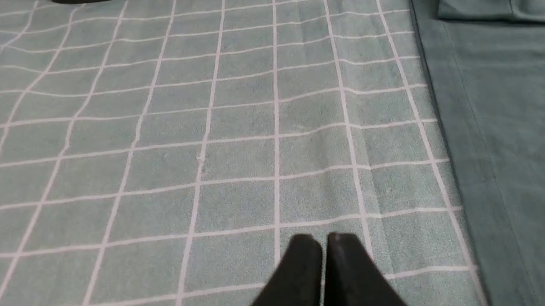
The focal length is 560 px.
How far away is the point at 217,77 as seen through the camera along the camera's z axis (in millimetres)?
430

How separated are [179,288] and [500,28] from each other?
12.36 inches

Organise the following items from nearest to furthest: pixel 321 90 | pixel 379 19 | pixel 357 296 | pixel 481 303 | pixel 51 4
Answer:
pixel 357 296
pixel 481 303
pixel 321 90
pixel 379 19
pixel 51 4

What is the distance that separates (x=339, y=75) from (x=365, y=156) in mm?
92

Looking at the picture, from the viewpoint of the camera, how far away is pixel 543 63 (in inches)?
15.13

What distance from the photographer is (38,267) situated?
0.308m

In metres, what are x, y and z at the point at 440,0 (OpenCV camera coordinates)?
(0.140, -0.127, 0.454)

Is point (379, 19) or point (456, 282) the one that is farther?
point (379, 19)

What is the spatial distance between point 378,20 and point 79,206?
0.915ft

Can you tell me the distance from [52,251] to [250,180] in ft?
0.371

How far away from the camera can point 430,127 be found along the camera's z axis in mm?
351

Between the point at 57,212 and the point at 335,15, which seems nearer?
the point at 57,212

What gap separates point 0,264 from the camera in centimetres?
31.4

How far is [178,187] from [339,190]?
0.097 meters

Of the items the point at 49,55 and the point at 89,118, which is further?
the point at 49,55

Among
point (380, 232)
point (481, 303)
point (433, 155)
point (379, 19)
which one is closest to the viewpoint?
point (481, 303)

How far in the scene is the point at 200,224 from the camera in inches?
12.41

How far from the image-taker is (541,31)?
415mm

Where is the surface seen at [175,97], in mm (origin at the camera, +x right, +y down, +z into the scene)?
(-71, -41, 417)

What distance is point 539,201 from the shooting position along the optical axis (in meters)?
0.291

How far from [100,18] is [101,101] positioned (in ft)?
0.480

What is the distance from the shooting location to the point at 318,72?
0.415 m

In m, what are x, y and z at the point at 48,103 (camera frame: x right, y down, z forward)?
(-0.167, -0.037, 0.432)
